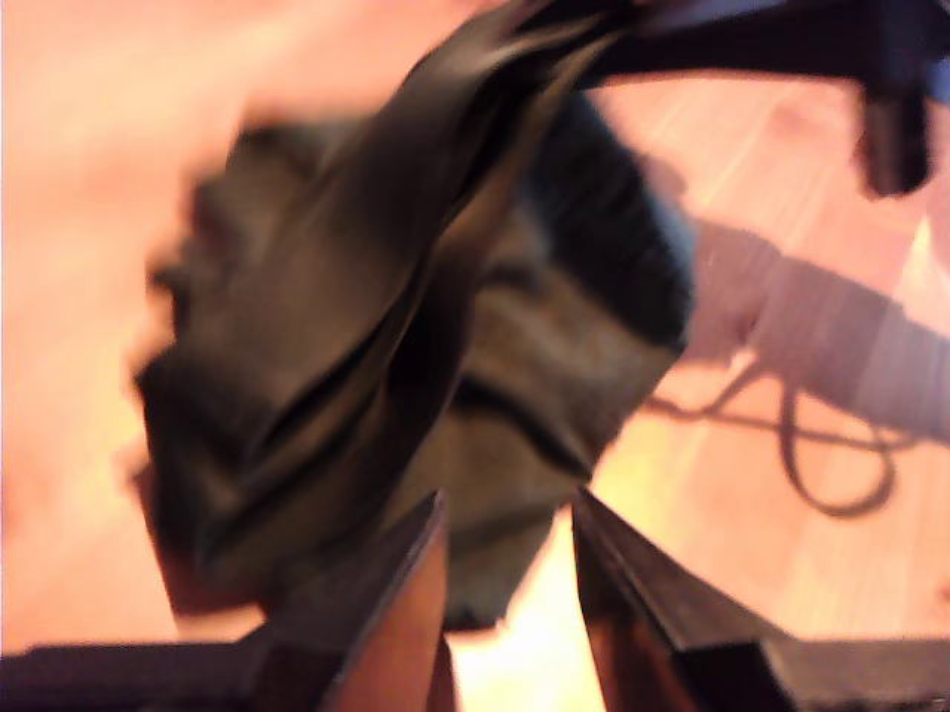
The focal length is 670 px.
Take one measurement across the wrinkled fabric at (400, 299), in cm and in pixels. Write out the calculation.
Physical size ≈ 18.4 cm
Endpoints: (178, 262), (683, 346)
Apparent size = √((683 - 178)² + (346 - 262)²) = 512 px
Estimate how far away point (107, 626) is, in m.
0.17
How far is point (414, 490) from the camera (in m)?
0.20
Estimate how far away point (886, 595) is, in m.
0.23
